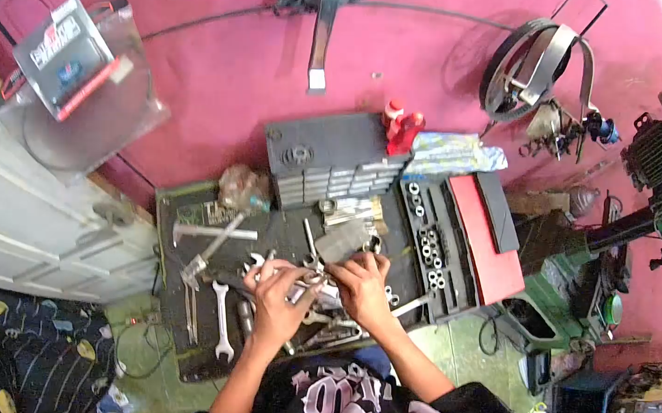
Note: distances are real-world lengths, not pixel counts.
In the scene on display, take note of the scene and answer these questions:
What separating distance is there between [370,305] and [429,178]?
0.47 m

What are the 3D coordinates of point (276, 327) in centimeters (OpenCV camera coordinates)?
(-8.0, 17.6, 38.8)

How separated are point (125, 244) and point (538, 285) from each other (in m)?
1.62

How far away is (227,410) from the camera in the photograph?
1.104 feet

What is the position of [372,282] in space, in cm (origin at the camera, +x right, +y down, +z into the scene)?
(7.1, 12.6, 46.4)

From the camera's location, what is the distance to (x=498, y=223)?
0.73 m

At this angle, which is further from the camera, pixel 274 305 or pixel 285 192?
pixel 285 192

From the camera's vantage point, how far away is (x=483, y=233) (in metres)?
0.74

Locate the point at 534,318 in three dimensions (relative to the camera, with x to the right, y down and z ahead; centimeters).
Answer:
(118.4, 60.1, 125.2)

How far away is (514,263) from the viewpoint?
0.71 metres

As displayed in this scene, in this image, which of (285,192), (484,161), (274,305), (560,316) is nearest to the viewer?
(274,305)

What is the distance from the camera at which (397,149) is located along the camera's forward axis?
0.56 metres

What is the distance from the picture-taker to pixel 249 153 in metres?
0.65

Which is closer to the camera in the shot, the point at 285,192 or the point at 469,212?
the point at 285,192

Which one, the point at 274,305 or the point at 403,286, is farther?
the point at 403,286

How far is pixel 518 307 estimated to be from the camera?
52.01 inches

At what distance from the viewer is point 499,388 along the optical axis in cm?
123.8

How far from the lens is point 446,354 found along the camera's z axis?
1.31 m

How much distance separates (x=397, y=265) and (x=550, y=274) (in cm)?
86.3

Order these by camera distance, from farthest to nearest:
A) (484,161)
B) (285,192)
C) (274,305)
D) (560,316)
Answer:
(560,316), (484,161), (285,192), (274,305)

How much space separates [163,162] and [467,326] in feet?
5.25

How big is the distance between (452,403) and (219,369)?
0.52m

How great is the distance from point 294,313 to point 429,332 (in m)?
1.21
